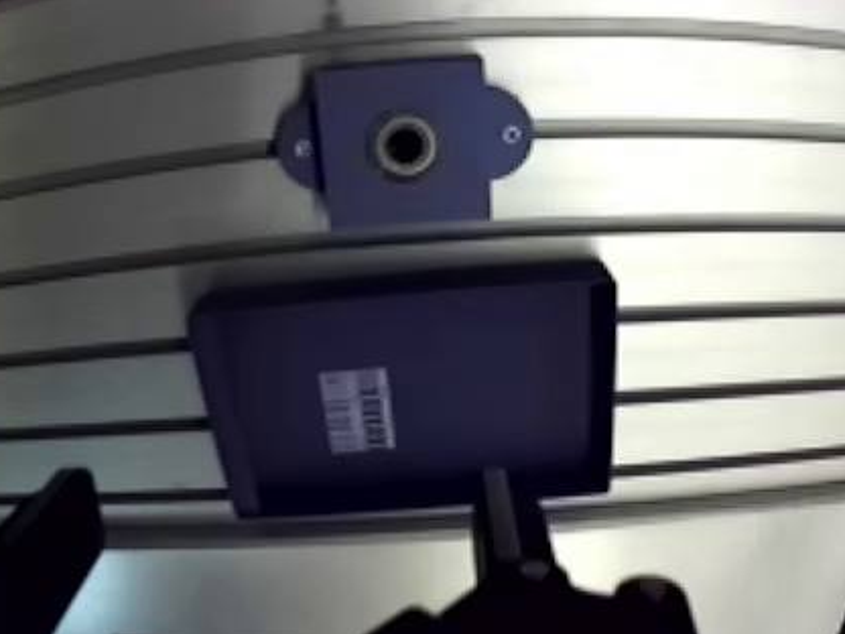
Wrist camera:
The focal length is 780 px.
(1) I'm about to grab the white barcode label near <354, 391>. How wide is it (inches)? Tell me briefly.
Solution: Around 1.4 in, I'd say.
